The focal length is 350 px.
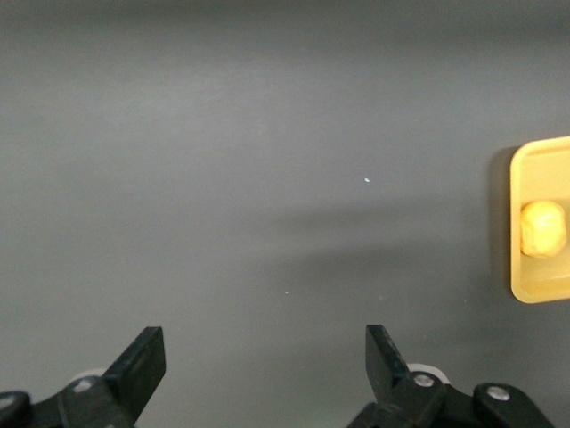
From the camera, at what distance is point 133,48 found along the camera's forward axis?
498 mm

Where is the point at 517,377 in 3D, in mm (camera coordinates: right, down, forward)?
(420, 292, 625)

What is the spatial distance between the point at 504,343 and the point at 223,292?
0.51 meters

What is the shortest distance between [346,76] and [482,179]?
0.27 m

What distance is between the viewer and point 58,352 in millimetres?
589

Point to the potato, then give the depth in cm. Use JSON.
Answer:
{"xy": [542, 228], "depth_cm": 52.0}

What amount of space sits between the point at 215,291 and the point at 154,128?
0.901ft

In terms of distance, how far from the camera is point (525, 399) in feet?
0.31

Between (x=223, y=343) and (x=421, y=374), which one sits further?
(x=223, y=343)

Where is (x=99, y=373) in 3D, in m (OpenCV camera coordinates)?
(-0.327, 0.269, 0.594)

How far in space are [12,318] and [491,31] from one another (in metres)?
0.89

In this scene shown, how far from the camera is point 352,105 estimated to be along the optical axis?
1.717ft

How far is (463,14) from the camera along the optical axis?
503 millimetres

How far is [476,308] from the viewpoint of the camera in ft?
1.95

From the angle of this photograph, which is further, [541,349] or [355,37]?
[541,349]

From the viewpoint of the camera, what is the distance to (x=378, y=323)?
0.59 m

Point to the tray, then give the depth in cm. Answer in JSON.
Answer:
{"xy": [534, 164], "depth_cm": 54.7}

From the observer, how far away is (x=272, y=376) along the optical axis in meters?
0.61

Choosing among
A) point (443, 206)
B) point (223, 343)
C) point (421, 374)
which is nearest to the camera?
point (421, 374)
